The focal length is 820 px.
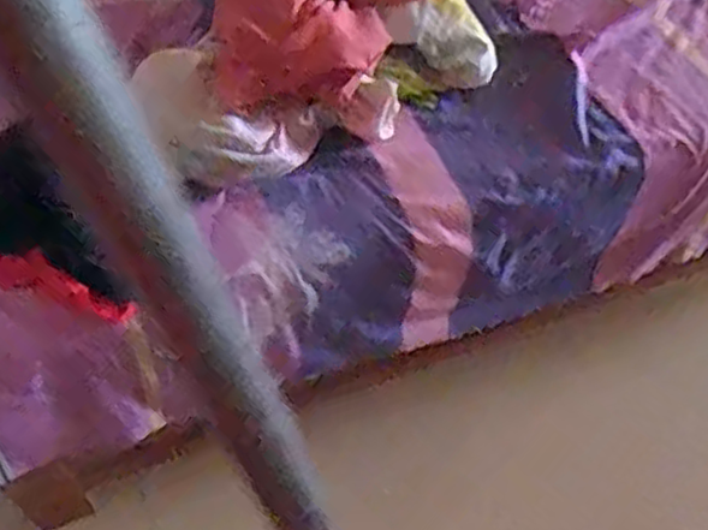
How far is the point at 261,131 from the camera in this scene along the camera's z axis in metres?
1.004

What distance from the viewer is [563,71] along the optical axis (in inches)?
45.51

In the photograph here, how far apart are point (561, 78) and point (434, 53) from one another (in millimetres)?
180

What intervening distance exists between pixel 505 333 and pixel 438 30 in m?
0.471

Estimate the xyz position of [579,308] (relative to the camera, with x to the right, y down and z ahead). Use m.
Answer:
(0.337, 0.069, 1.310)

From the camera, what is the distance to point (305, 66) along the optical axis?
1.013 m

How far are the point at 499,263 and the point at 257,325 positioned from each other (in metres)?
0.335

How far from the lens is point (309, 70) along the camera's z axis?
1013 millimetres

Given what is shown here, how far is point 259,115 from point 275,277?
198mm

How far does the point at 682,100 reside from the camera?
1143 millimetres

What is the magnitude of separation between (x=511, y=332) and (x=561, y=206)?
0.919 ft

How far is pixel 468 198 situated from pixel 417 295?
135mm

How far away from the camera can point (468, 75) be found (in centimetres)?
113.1

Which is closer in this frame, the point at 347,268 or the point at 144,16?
the point at 347,268

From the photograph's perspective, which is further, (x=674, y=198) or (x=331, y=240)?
(x=674, y=198)

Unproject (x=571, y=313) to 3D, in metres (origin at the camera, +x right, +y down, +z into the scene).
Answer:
(0.326, 0.076, 1.312)

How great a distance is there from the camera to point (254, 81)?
994 millimetres

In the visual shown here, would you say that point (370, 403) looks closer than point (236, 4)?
No

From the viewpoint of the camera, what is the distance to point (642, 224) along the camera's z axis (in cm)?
118.5

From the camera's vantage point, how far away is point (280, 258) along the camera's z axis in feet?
3.194

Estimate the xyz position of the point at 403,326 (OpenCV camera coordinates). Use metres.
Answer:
(0.063, 0.083, 1.117)
